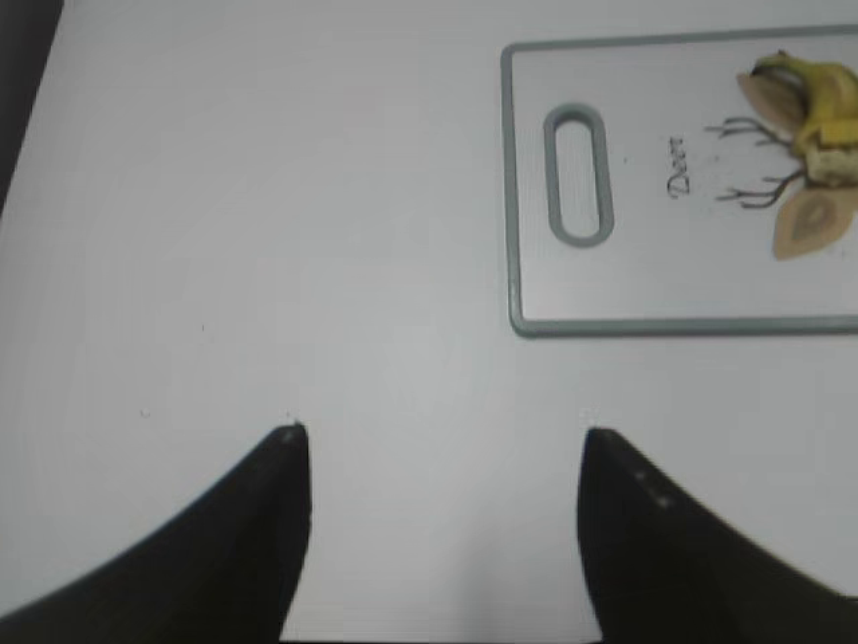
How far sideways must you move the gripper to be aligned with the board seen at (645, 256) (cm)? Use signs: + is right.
+12.9
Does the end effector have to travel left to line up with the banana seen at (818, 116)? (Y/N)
N.
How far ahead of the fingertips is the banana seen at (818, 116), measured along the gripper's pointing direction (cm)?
33.6
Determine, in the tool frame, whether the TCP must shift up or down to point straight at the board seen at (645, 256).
down
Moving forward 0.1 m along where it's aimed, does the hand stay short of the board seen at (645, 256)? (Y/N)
Y.
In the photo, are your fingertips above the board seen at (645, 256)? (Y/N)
N.
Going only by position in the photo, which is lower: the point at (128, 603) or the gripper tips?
The point at (128, 603).
